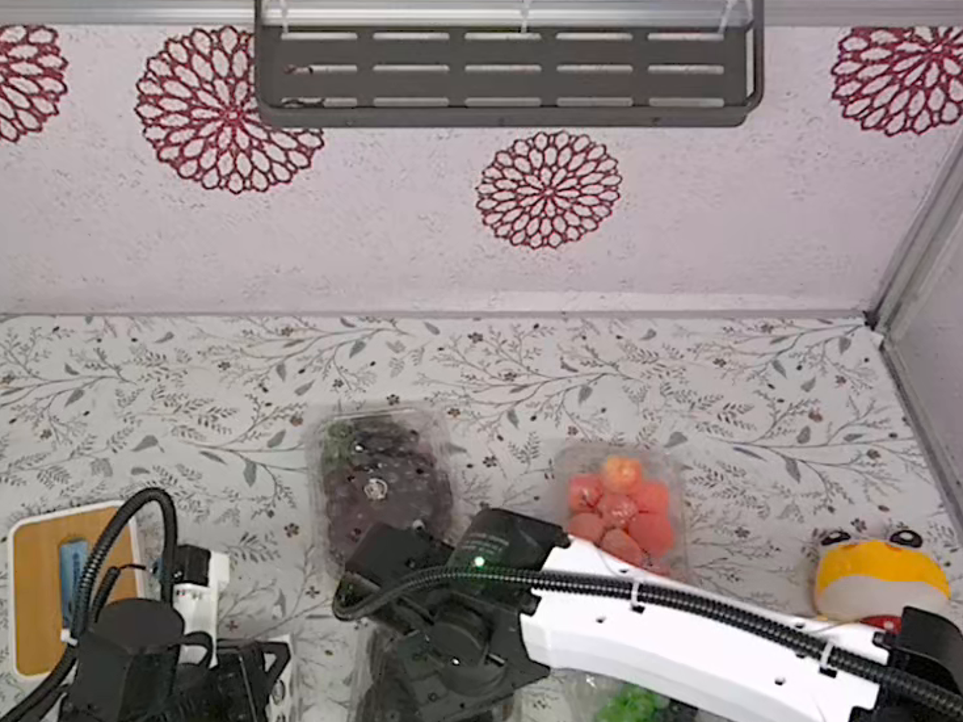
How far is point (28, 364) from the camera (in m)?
1.197
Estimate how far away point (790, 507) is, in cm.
106.1
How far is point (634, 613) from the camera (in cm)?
52.2
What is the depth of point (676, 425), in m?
1.139
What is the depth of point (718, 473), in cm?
109.0
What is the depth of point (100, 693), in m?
0.620
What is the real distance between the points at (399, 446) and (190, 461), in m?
0.253
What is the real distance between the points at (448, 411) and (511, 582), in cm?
61.6
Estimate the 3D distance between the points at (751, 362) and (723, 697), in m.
0.773
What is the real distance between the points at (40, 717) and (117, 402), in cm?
56.0
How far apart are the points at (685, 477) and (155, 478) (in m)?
0.588
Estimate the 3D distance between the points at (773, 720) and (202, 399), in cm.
79.9
